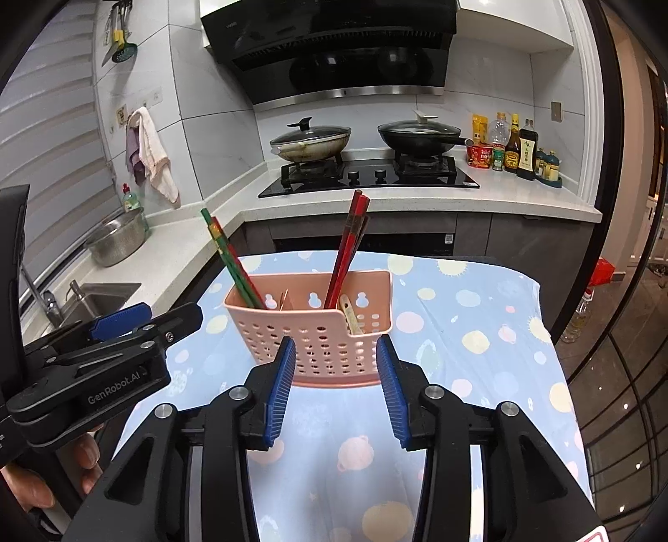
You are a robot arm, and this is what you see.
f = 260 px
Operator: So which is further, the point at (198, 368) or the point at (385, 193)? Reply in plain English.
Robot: Looking at the point at (198, 368) and the point at (385, 193), the one further back is the point at (385, 193).
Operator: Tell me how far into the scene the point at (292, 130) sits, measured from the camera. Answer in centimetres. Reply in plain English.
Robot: The distance from the camera to the point at (292, 130) is 112.0 cm.
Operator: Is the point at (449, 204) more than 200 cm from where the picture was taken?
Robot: no
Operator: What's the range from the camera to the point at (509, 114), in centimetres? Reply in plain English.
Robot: The camera's distance to the point at (509, 114) comes out to 86.9 cm.
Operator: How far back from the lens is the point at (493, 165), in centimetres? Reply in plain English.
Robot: From the viewpoint of this photo, the point at (493, 165) is 91.4 cm away.
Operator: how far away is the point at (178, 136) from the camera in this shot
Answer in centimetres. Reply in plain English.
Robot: The camera sees the point at (178, 136) at a depth of 63.1 cm.
